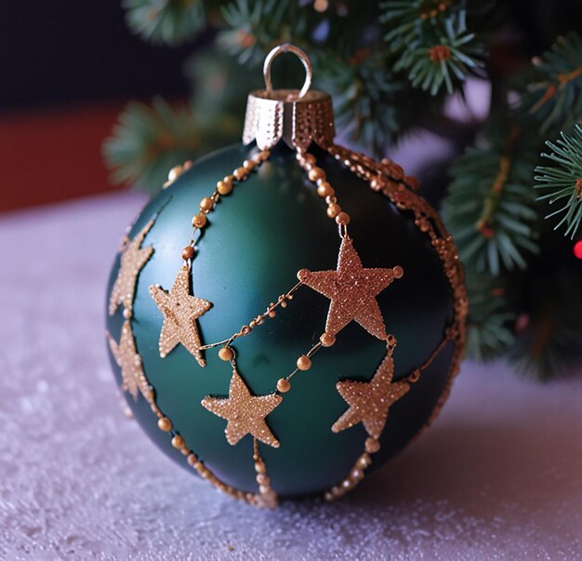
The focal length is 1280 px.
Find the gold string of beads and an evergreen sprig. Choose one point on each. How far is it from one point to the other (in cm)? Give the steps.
Gold string of beads: at (217, 195), depth: about 28.8 cm
Evergreen sprig: at (493, 206), depth: about 32.8 cm
Offset across the image: about 6.9 cm
Depth offset = 32.8 - 28.8 = 4.0 cm
Distance = sqrt(offset across the image^2 + depth offset^2) = sqrt(6.9^2 + 4.0^2) = 8.0 cm
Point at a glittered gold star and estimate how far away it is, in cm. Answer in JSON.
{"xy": [351, 291], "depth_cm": 27.6}
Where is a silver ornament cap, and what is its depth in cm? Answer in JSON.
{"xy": [289, 111], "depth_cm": 29.3}
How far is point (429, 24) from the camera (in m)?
0.313
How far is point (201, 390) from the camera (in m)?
0.283
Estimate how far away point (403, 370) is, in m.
0.286
